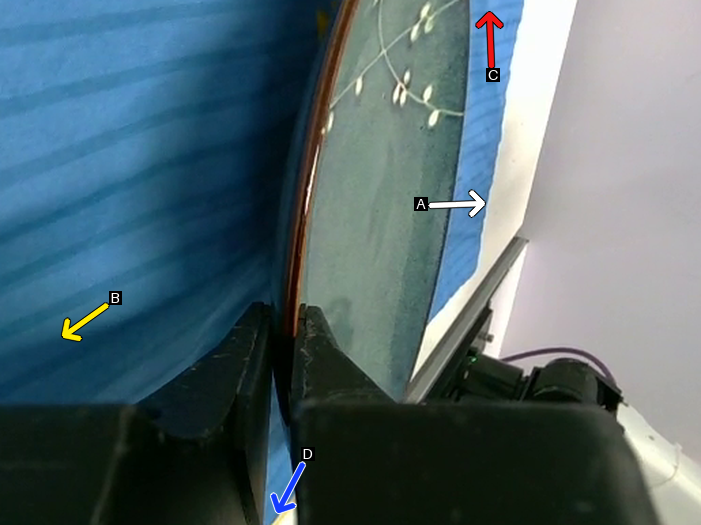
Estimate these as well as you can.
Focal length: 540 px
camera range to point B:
12 centimetres.
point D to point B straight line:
18 centimetres.
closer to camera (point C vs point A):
Point C.
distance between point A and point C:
16 centimetres.
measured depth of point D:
26 centimetres.
